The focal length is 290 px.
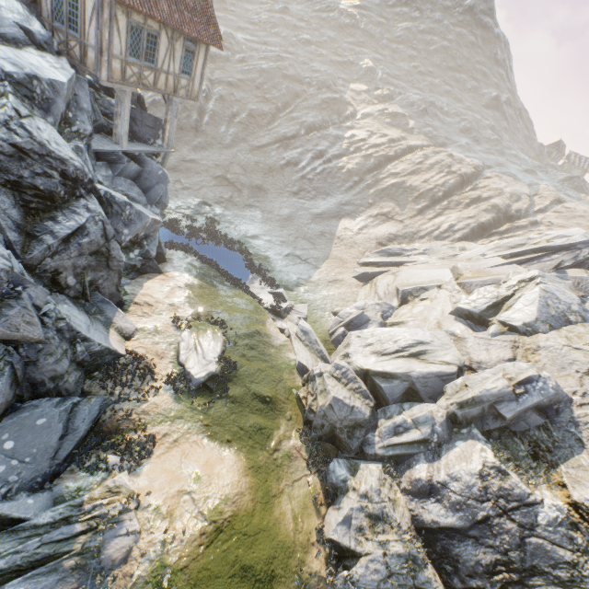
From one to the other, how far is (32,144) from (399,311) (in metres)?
20.4

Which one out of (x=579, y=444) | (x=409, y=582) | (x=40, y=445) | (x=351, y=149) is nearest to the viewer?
(x=40, y=445)

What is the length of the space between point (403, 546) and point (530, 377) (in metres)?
7.82

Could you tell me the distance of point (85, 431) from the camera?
29.0 feet

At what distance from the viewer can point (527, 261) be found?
68.8 feet

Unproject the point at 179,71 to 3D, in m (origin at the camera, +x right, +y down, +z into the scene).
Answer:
(-6.19, -12.05, 15.91)

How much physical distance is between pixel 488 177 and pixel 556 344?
37204 millimetres

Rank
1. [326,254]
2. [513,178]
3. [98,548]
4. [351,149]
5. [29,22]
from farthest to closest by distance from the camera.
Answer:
[513,178] > [351,149] > [326,254] > [29,22] > [98,548]

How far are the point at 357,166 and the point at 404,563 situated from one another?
3889 cm

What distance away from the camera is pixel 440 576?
965 centimetres

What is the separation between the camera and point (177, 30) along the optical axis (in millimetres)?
14594

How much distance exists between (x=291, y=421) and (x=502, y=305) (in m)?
13.7

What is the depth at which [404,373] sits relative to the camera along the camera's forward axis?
562 inches

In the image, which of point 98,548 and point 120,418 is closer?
point 98,548

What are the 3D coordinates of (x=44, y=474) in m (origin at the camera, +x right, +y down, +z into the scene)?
(-6.55, 4.72, 7.72)

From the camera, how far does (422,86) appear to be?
65.1m

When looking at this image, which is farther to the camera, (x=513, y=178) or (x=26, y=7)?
(x=513, y=178)

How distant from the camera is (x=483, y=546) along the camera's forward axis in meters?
9.53

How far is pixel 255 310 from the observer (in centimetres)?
1892

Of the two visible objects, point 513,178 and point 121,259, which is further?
point 513,178

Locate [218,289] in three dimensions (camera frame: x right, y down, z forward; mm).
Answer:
(-5076, -338, 19688)

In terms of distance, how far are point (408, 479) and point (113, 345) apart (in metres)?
12.5

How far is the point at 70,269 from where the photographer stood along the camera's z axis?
9977mm
